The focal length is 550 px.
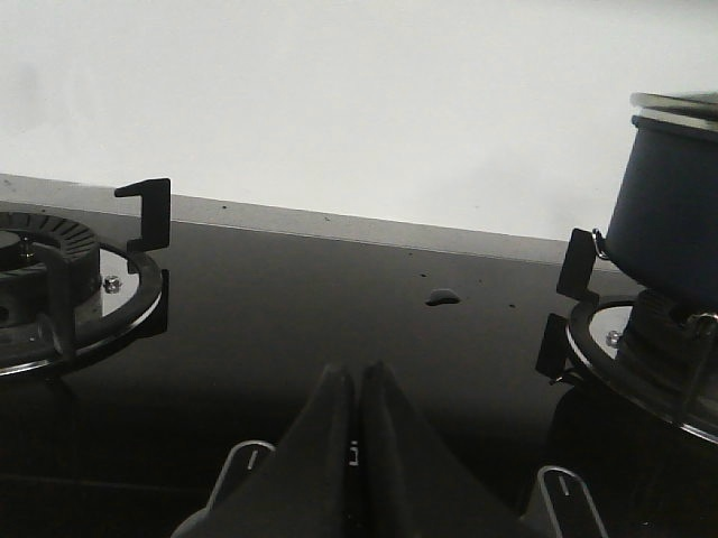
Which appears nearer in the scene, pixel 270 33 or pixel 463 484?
pixel 463 484

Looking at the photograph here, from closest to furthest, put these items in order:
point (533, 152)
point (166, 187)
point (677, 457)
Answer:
point (677, 457) → point (166, 187) → point (533, 152)

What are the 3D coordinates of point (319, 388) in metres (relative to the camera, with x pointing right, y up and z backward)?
(-0.007, -0.025, -0.098)

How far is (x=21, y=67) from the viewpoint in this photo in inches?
20.25

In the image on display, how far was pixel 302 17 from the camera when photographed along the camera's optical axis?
0.506 metres

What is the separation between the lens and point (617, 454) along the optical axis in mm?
262

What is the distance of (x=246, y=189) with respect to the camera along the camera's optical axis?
562mm

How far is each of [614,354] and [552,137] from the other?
276 millimetres

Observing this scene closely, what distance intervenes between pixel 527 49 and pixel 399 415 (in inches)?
20.06

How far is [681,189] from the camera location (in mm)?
279

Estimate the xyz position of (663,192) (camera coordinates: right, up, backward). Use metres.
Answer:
(0.157, 0.028, -0.289)

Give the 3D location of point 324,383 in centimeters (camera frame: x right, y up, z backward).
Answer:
(-0.6, -2.4, -9.8)

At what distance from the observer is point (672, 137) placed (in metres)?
0.283

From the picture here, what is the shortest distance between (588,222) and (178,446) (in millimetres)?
481

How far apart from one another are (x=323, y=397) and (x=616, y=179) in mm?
552

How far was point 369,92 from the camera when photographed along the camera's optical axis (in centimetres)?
53.1

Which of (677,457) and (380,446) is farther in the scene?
(677,457)

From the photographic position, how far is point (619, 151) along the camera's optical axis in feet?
1.826

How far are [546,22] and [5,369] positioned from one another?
49.9 centimetres

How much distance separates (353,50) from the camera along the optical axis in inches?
20.37

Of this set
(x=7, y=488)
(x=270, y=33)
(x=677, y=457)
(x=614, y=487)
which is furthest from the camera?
(x=270, y=33)

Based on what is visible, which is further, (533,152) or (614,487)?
(533,152)

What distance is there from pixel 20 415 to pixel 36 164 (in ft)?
1.262
